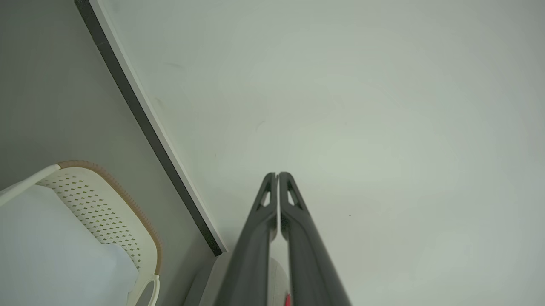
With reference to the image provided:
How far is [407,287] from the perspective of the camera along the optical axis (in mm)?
888

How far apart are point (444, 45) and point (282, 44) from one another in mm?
359

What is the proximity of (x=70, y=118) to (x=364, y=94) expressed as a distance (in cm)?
67.2

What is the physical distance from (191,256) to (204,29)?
74.3 cm

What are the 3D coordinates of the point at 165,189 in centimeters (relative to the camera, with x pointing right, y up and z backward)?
(-34.3, -13.6, -68.4)

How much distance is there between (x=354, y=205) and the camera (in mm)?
695

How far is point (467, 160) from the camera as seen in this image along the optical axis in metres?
0.561

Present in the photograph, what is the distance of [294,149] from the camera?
0.617 m

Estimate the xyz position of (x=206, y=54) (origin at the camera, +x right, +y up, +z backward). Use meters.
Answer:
(-0.158, 0.234, -0.514)

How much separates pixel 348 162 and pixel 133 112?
25.36 inches

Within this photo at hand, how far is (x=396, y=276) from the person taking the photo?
33.70 inches

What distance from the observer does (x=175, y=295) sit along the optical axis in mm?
648

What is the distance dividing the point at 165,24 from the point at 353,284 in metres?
1.193

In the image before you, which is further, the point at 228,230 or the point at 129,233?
the point at 228,230

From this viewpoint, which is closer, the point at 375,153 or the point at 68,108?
the point at 68,108

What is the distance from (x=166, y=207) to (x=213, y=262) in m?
0.248

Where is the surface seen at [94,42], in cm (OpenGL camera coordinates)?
(-43.4, 26.4, -49.7)

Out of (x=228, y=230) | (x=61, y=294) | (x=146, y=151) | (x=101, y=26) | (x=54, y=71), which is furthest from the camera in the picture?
(x=228, y=230)

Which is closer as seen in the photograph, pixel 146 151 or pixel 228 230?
pixel 146 151

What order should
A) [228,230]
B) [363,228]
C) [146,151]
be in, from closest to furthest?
[146,151]
[363,228]
[228,230]

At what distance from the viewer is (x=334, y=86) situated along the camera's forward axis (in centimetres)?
51.4

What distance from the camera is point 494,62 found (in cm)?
43.5

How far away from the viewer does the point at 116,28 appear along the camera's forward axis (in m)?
0.504
